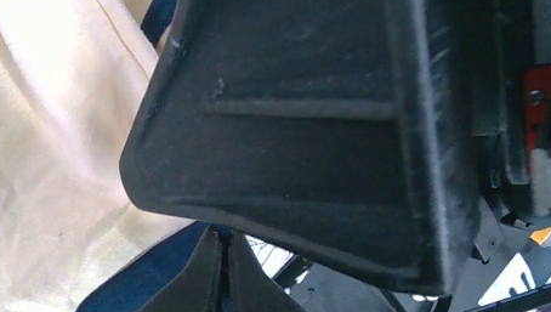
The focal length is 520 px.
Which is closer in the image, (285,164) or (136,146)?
(285,164)

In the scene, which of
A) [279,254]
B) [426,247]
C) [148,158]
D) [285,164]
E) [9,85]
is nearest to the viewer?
[426,247]

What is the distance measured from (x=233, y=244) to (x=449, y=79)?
78 millimetres

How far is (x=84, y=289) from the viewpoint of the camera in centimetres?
16.9

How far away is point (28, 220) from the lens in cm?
16.3

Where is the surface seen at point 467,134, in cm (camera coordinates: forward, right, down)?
(7.3, 2.6, -0.3)

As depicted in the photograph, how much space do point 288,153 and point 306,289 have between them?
14.6 centimetres

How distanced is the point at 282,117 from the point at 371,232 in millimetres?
24

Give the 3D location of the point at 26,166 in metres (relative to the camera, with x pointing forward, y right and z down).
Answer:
(0.163, -0.081, 0.004)

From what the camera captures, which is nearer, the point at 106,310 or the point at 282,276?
the point at 106,310

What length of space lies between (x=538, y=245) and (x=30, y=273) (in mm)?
263

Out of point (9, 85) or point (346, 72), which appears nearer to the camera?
point (346, 72)

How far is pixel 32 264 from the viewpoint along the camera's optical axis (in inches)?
6.42

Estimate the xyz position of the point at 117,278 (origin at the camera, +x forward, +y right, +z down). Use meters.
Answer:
(0.171, -0.054, 0.041)

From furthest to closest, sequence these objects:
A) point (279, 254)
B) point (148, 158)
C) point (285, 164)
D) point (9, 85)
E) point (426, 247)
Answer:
1. point (279, 254)
2. point (9, 85)
3. point (148, 158)
4. point (285, 164)
5. point (426, 247)

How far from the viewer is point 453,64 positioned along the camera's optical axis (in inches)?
2.64

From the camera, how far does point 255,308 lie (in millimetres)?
89

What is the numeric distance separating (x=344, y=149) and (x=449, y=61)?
0.023m

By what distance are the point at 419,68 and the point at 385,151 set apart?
0.021m

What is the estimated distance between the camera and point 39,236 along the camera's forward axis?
164mm

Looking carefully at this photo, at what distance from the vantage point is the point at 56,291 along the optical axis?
166 mm

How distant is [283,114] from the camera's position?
0.086 metres

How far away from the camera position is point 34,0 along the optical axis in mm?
136
